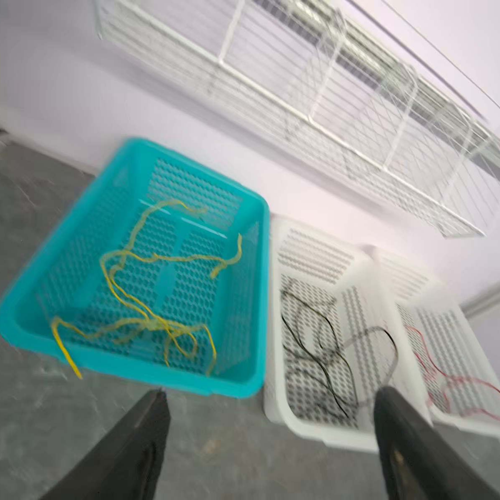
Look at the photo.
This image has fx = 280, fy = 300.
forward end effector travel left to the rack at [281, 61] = 42.8 cm
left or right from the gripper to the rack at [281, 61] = right
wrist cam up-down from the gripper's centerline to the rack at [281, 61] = 13.0 cm up
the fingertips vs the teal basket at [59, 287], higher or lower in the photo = lower
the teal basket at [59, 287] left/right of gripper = left
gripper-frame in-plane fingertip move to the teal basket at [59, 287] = 23.2 cm left and 9.5 cm down
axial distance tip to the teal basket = 20.8 cm
